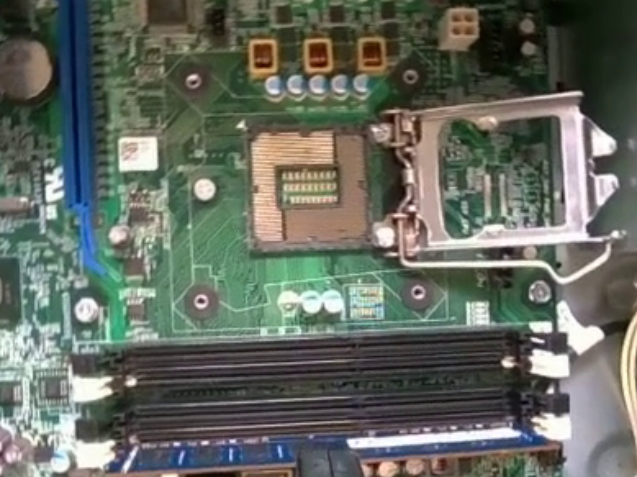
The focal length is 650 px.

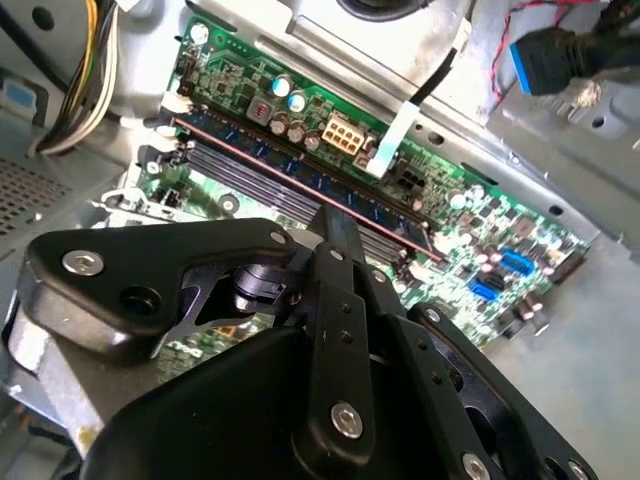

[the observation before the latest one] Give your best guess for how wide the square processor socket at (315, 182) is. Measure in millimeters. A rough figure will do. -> ~39 millimetres
